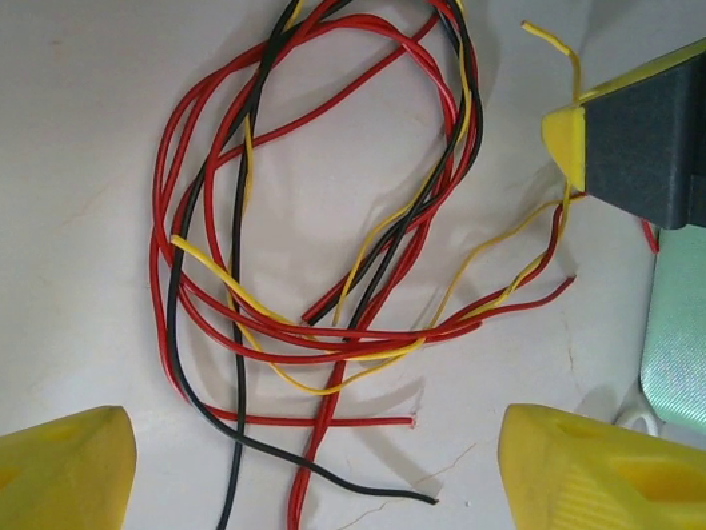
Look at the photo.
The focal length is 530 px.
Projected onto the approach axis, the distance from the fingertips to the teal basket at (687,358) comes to 169mm.
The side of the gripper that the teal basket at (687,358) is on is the right.
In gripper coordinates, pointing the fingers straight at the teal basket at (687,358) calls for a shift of 214mm right and 118mm down.
